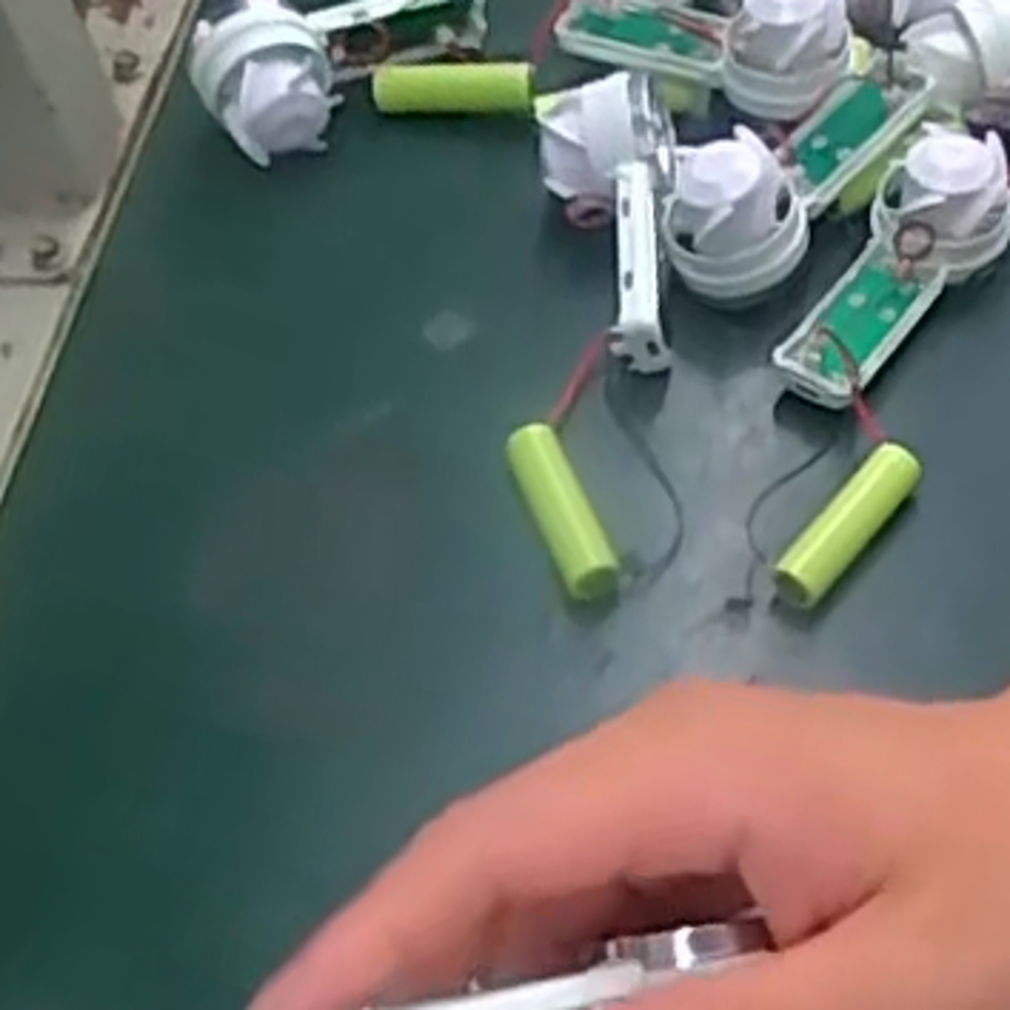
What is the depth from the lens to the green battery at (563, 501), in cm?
41.2
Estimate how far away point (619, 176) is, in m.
0.43
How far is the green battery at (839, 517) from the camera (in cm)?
41.0
